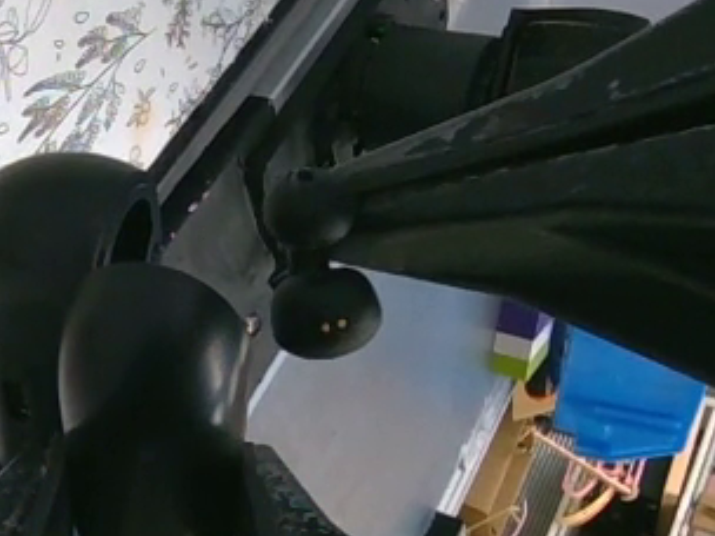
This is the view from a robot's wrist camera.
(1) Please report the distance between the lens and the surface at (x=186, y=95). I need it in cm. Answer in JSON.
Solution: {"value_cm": 38.0}
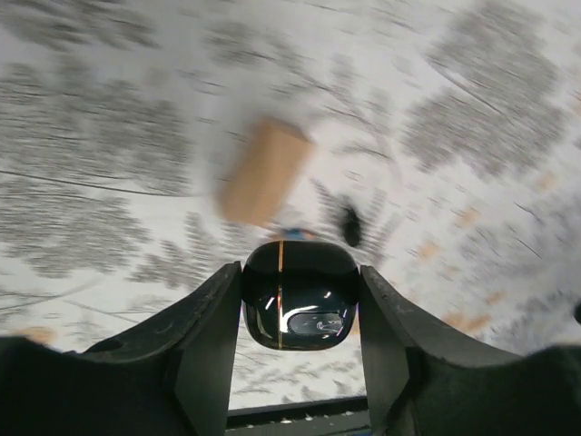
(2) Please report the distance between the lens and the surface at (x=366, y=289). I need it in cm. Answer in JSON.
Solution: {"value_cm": 12.0}
